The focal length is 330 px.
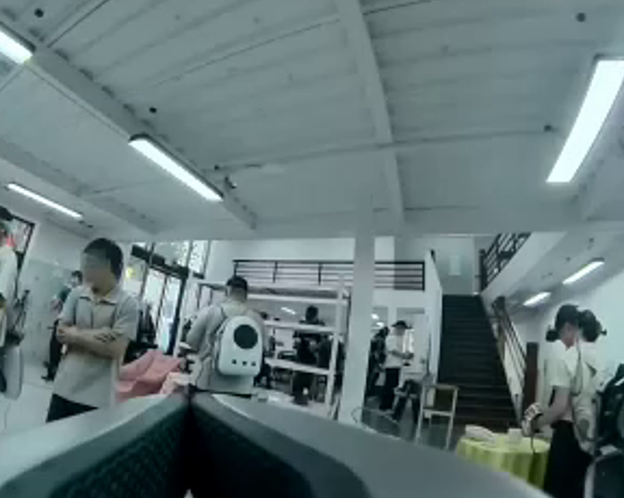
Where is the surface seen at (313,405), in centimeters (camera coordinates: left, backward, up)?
(-7.8, -326.8, -159.8)

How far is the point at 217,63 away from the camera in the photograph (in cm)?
191.2

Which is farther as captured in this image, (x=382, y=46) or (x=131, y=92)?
(x=131, y=92)

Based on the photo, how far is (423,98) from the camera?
223.1 centimetres

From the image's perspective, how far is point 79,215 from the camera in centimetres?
390.6

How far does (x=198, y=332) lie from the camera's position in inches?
89.14

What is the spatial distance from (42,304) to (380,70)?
216.16 inches

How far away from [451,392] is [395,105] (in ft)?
10.09

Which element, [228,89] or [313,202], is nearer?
[228,89]

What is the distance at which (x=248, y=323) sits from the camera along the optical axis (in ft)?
7.28

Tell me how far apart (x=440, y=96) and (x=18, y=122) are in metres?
3.78

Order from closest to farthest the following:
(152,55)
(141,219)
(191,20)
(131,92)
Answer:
1. (191,20)
2. (152,55)
3. (131,92)
4. (141,219)

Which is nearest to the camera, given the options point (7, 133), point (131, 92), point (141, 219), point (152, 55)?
point (152, 55)

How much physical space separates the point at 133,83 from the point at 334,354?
2962mm

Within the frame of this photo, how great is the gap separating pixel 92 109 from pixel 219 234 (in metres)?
2.78

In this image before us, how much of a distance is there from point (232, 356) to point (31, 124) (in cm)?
298.8

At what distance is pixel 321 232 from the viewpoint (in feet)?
13.84

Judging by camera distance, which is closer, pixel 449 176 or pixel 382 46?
pixel 382 46

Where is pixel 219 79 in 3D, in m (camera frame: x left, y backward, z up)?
(0.579, -2.046, 1.199)

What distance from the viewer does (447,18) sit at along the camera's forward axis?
5.286 ft

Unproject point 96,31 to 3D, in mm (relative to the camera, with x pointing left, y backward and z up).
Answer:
(1259, -1489, 1424)

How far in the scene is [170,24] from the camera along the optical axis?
156.8cm

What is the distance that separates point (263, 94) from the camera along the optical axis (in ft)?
7.29
